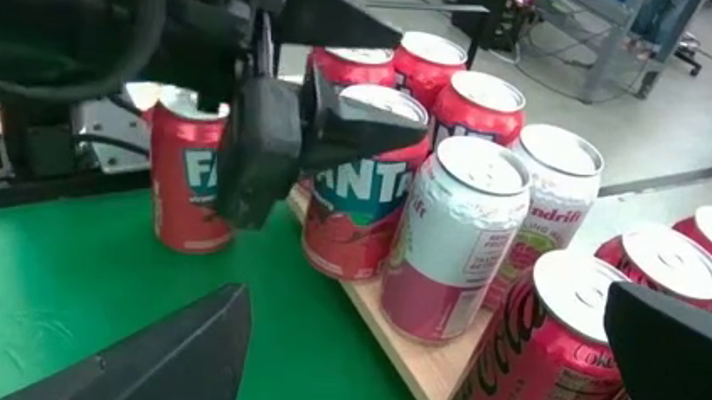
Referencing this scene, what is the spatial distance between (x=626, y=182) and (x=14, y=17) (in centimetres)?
258.0

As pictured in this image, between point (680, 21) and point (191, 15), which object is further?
point (680, 21)

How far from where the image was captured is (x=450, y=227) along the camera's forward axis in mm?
291

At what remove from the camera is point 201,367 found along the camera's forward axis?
8.3cm

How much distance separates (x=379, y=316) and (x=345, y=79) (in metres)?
0.160

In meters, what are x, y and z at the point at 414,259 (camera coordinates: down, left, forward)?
(0.035, -0.034, 0.315)

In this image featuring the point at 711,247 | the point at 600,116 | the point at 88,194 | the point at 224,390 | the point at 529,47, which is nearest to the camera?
the point at 224,390

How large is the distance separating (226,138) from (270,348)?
19.9cm

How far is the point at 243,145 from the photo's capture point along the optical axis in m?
0.194

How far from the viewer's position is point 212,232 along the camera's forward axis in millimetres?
417

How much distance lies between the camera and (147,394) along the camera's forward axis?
0.225 ft

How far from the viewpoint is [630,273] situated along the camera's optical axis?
0.256 metres

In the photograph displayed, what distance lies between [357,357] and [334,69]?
199 mm

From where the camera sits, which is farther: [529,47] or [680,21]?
[529,47]

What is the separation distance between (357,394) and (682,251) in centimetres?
21.5

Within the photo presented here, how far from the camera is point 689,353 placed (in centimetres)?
8.0

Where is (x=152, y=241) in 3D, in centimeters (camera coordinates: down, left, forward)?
(3.2, 15.6, 43.2)

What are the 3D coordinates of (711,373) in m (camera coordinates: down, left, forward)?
(0.025, -0.052, 0.075)

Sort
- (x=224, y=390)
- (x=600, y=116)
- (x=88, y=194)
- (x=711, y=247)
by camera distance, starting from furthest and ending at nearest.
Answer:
(x=600, y=116), (x=88, y=194), (x=711, y=247), (x=224, y=390)

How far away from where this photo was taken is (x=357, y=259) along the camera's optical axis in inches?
14.69

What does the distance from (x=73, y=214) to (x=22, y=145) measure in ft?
0.200

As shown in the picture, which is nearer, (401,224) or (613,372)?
(613,372)

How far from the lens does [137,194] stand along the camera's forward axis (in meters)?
0.471
